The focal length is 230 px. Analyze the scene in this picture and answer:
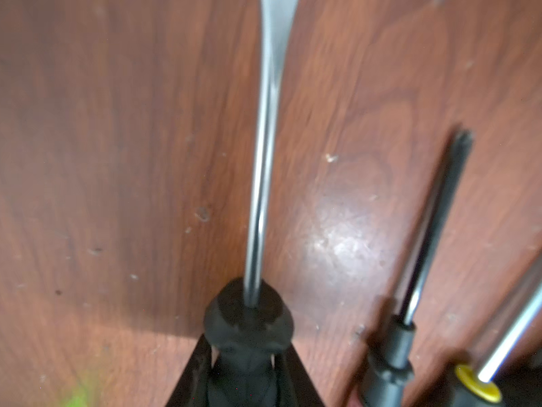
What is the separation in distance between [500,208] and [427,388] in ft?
0.305

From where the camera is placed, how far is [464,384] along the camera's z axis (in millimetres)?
109

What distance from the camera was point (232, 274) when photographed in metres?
0.085

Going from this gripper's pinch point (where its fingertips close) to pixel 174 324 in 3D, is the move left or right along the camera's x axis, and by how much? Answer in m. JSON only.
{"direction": "left", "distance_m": 0.031}

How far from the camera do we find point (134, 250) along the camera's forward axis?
7.8 centimetres

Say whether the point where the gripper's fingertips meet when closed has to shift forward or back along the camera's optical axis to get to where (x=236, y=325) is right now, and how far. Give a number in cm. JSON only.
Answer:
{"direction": "back", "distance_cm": 2.6}

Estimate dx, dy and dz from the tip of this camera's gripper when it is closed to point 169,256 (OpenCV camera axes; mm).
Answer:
(-27, -33, -14)

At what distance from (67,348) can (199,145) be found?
0.107 meters

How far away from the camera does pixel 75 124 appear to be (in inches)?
2.39

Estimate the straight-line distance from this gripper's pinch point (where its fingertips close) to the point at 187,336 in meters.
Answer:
0.026

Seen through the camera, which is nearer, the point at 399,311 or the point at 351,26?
the point at 351,26

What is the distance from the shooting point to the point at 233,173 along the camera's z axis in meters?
0.071

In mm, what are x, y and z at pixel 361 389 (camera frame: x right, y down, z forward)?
(39, 76, 104)

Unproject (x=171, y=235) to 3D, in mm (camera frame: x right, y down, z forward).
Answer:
(-36, 11, 77)

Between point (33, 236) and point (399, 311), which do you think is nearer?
point (33, 236)

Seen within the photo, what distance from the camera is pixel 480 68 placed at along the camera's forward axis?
0.226 feet

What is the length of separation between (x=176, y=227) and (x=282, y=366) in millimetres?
53

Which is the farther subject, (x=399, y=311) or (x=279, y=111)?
(x=399, y=311)

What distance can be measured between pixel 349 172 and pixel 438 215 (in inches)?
1.27

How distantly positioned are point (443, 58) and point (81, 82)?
98 mm

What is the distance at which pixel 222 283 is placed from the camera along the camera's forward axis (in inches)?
3.40

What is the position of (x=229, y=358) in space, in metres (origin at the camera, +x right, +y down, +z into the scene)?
(-0.012, 0.043, 0.065)

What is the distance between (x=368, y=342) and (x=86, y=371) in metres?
0.132

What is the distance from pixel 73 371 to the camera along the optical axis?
0.319 ft

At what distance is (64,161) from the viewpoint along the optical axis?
0.210 ft
